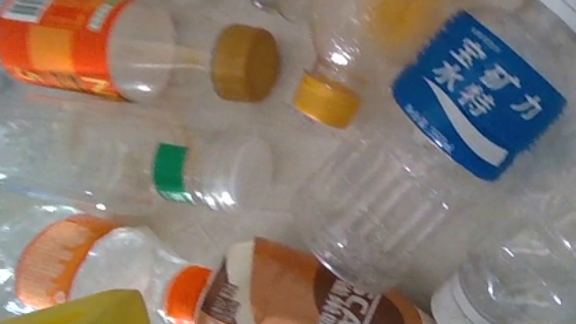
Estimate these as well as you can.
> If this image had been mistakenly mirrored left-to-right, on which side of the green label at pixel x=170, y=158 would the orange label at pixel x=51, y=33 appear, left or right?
Right
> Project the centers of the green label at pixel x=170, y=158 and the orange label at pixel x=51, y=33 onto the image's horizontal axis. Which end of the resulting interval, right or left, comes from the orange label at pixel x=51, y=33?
Left
